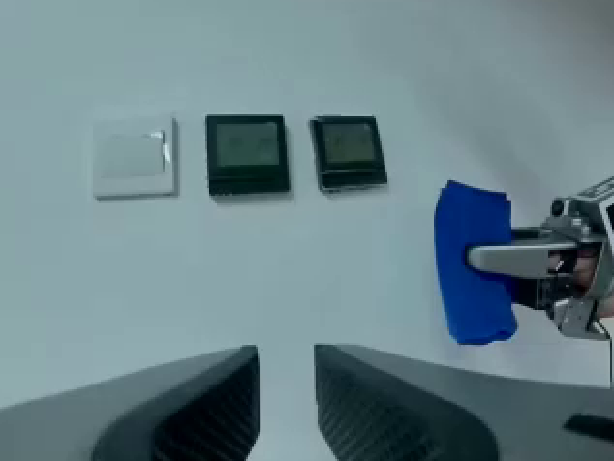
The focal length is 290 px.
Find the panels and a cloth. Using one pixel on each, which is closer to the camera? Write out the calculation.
Panels: pixel (246, 152), depth ≈ 31.5 cm
Cloth: pixel (473, 307), depth ≈ 23.5 cm
Comparison: 23.5 < 31.5
Answer: cloth
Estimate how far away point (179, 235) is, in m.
0.296
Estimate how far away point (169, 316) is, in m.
0.280
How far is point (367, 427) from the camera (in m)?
0.074
